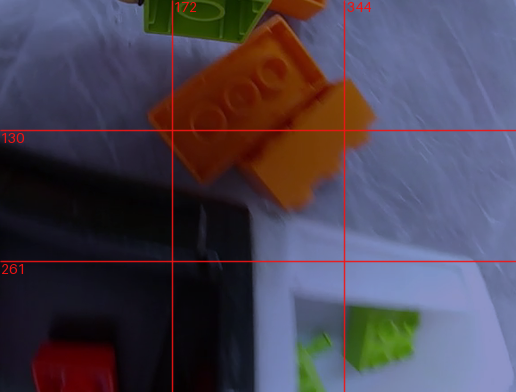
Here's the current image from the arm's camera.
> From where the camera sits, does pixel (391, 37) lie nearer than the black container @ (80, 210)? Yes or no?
no
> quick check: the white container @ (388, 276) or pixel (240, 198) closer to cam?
white container @ (388, 276)
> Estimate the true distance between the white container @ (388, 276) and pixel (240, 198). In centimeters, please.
6.6
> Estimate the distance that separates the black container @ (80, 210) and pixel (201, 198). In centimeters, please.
3.8
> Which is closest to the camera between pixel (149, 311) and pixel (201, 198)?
pixel (201, 198)
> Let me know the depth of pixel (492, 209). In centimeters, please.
20.2
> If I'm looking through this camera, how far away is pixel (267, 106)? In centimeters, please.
13.6
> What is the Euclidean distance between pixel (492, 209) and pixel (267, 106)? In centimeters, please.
16.9
